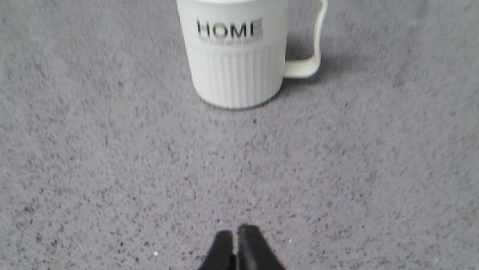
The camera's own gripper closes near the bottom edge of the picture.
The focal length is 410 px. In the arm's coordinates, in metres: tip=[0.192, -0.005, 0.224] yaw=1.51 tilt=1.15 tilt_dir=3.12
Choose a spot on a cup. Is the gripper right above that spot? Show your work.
Cup: at (244, 66)
Where the gripper would land: below the image
Error right in the image ≈ 0.003 m
Error up in the image ≈ 0.182 m
Image right, in the arm's axes = (cos(yaw), sin(yaw)) = (cos(1.51), sin(1.51)) = (0.061, 0.998)
Image up, in the arm's axes = (-sin(yaw), cos(yaw)) = (-0.998, 0.061)
Move = error right × image right + error up × image up = 0.003 × (0.061, 0.998) + 0.182 × (-0.998, 0.061) = (-0.181, 0.014) m
Target = tip + move = (0.192, -0.005) + (-0.181, 0.014) = (0.011, 0.009) m
Distance to move = √((-0.181)² + 0.014²) = 0.182 m
Lined up (within 0.02 m)? 0.182 ≥ 0.02, so no
